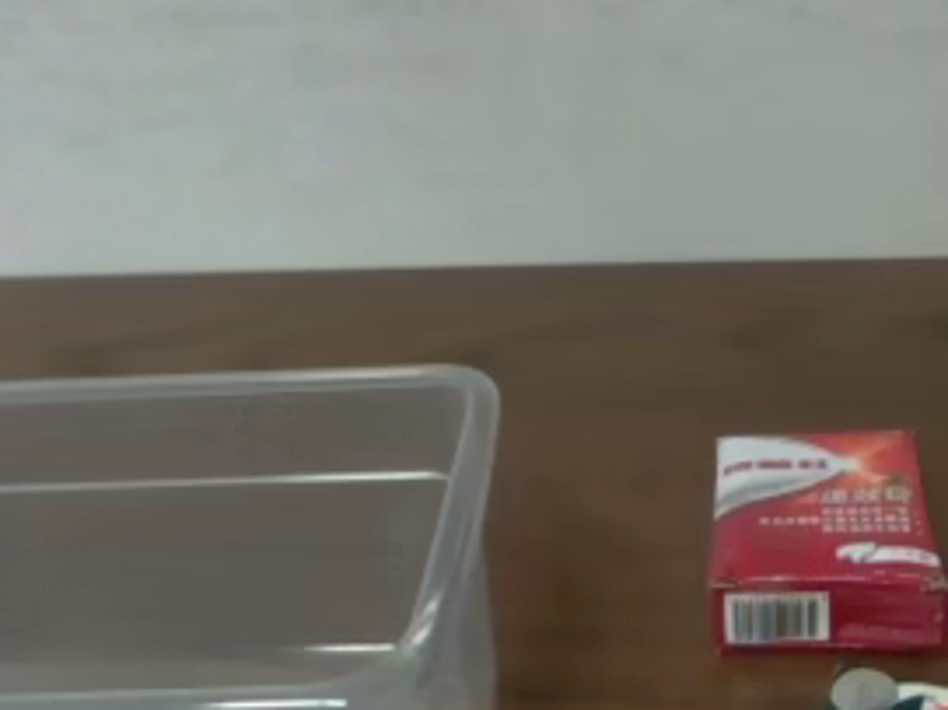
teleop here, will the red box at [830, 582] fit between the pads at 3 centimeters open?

no

